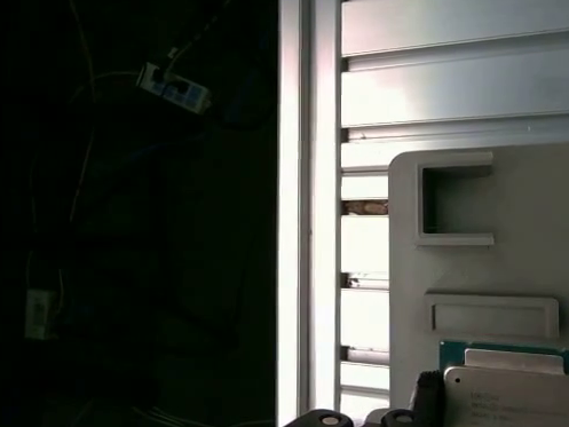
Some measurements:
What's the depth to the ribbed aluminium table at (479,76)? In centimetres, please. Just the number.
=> 20.7
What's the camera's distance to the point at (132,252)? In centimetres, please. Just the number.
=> 119.9
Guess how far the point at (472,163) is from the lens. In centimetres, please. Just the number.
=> 18.0
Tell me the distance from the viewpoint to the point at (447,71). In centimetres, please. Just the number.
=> 21.3
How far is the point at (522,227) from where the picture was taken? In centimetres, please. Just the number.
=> 19.0
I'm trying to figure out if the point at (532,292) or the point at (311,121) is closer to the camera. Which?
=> point at (532,292)
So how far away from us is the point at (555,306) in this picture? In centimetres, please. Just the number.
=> 17.7
